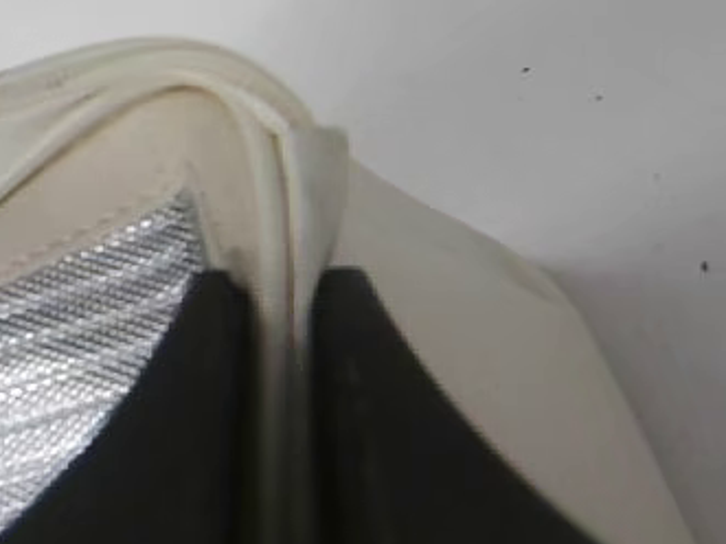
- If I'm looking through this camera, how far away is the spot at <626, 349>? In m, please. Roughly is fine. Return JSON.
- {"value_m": 0.22}
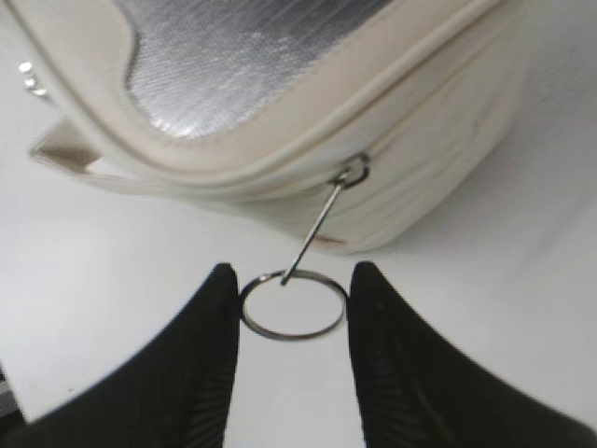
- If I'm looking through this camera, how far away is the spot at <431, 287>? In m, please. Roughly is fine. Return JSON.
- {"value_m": 0.20}
